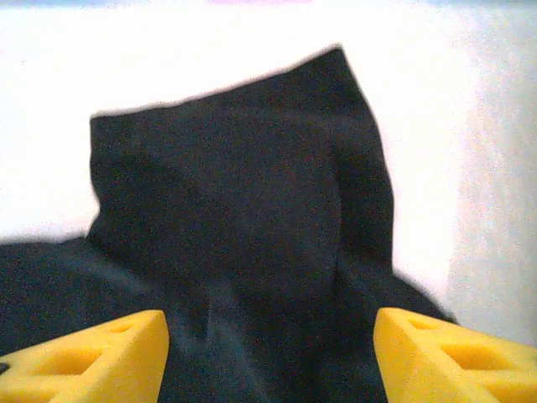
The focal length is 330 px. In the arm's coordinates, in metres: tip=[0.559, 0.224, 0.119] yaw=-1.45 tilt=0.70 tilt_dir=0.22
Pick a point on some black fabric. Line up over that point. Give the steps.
Black fabric: at (243, 222)
Where the gripper would land: (282, 306)
Offset right in the picture ≈ -0.021 m
Offset up in the picture ≈ 0.044 m
Picture right, in the arm's axes = (cos(yaw), sin(yaw)) = (cos(-1.45), sin(-1.45)) = (0.121, -0.993)
Picture up, in the arm's axes = (-sin(yaw), cos(yaw)) = (0.993, 0.121)
Move = offset right × picture right + offset up × picture up = -0.021 × (0.121, -0.993) + 0.044 × (0.993, 0.121) = (0.041, 0.026) m
Target = tip + move = (0.559, 0.224) + (0.041, 0.026) = (0.600, 0.250) m
Length of the move = √(0.041² + 0.026²) = 0.049 m
Already lined up (within 0.02 m)? 0.049 ≥ 0.02, so no
